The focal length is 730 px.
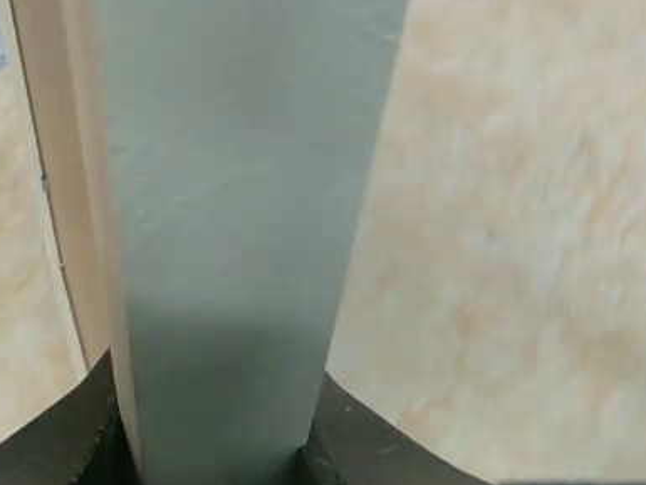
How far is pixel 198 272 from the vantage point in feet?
0.221

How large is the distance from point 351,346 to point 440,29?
0.793ft

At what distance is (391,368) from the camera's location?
452mm

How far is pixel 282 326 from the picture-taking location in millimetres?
76

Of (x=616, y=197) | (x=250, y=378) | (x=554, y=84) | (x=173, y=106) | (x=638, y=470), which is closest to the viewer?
(x=173, y=106)

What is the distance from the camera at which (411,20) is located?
1.800ft

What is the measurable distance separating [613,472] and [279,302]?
0.394m

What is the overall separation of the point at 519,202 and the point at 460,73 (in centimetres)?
10.6

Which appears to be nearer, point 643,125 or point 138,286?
point 138,286

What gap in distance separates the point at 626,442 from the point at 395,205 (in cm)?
19.2

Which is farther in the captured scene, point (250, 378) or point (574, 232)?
point (574, 232)

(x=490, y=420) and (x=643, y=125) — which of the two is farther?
(x=643, y=125)

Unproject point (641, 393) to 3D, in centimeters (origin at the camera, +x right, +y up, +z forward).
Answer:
(17.3, -8.3, 42.7)

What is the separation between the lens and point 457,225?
0.482 metres

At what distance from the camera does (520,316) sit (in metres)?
0.453

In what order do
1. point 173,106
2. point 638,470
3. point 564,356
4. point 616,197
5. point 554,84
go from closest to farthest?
1. point 173,106
2. point 638,470
3. point 564,356
4. point 616,197
5. point 554,84

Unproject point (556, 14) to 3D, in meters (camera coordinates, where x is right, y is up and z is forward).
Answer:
(0.158, 0.158, 0.531)

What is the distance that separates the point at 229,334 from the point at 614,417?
0.398 metres

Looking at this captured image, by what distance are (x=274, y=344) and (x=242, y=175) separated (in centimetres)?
2.3

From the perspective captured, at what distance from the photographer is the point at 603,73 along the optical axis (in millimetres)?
508

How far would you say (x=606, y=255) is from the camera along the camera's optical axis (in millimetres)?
460

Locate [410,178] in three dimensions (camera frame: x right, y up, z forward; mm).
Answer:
(56, 43, 499)

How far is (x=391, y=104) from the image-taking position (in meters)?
0.523
